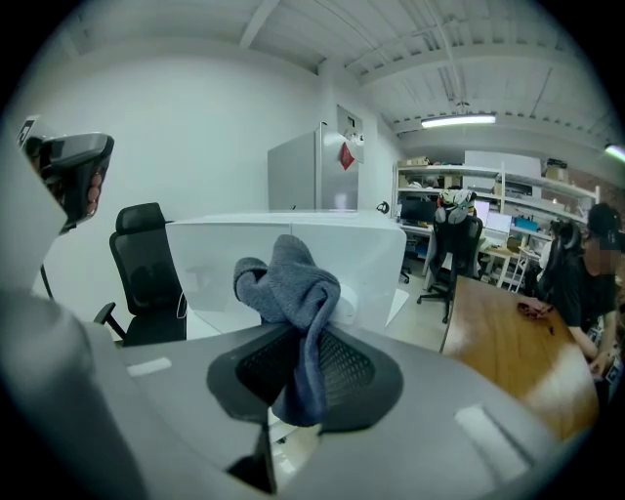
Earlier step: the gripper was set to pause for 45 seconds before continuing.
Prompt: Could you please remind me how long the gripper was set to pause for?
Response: The gripper was set to pause for 45 seconds.

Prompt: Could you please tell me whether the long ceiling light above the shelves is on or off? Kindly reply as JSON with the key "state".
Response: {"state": "on"}

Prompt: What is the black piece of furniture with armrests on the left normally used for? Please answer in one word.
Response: Sitting

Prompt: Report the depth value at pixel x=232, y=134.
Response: It's about 92.1 cm away.

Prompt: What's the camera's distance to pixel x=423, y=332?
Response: The depth is 108.8 cm.

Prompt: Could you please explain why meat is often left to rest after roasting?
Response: Resting lets the juices settle back through the meat, so it stays moist when it is carved.

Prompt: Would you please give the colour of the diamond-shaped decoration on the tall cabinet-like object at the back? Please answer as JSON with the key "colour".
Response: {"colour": "red"}

